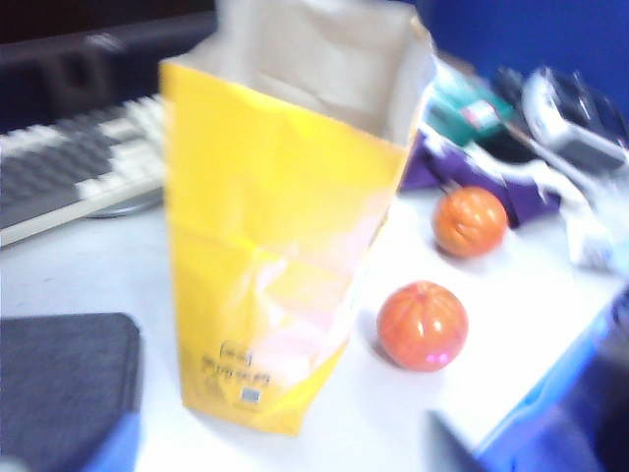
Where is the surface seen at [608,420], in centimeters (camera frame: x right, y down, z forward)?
(72.0, 46.1, 112.3)

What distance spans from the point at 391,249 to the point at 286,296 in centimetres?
30.2

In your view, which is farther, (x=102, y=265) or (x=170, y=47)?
(x=170, y=47)

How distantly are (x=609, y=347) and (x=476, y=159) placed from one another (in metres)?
1.12

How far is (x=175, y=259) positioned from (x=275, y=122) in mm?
103

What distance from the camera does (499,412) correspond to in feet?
1.25

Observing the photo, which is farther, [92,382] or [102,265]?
[102,265]

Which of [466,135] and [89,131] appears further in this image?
[466,135]

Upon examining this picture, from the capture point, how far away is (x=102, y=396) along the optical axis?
33.3cm

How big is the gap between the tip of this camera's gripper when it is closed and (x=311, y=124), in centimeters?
10.5

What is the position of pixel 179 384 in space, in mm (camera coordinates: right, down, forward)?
(-118, 122, 370)

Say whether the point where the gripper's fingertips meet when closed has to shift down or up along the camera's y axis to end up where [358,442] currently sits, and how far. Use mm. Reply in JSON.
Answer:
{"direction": "down", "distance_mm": 123}

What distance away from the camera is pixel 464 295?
1.551 ft

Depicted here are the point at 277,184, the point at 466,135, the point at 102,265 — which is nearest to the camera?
the point at 277,184

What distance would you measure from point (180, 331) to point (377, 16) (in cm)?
22.6

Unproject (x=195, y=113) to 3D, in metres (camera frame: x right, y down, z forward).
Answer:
(-0.050, -0.048, 0.173)

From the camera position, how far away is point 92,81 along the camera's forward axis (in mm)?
543

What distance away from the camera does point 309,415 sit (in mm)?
362

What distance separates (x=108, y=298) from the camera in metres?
0.42

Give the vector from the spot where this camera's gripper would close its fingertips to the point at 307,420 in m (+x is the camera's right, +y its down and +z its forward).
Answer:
(-0.003, 0.109, 0.264)

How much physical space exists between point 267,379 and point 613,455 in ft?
3.75

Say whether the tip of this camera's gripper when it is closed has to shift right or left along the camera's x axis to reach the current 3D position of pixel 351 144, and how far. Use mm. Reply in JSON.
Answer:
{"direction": "right", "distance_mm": 20}

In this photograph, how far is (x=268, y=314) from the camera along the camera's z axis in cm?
23.7

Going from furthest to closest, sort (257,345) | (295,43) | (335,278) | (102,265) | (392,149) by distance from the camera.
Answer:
(102,265), (295,43), (257,345), (335,278), (392,149)

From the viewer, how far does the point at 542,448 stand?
110.8cm

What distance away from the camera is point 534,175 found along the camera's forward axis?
0.58 meters

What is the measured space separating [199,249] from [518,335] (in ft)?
1.15
